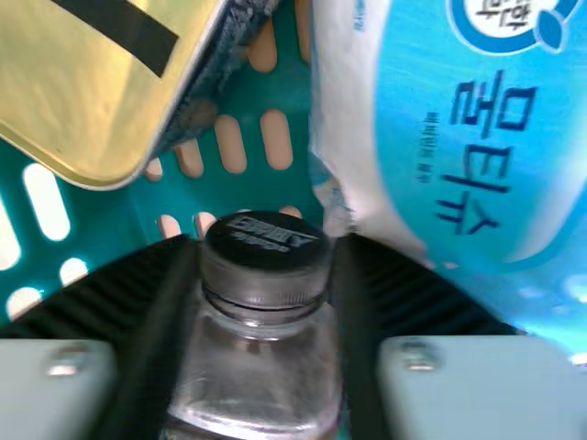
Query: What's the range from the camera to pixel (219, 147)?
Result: 0.135 meters.
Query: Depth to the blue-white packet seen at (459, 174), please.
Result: 0.082 meters.
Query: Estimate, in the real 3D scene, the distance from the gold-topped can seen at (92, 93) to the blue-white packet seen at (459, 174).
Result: 0.087 meters.
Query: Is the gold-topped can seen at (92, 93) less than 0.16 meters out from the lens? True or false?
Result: True.
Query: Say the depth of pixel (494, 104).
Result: 0.074 meters.
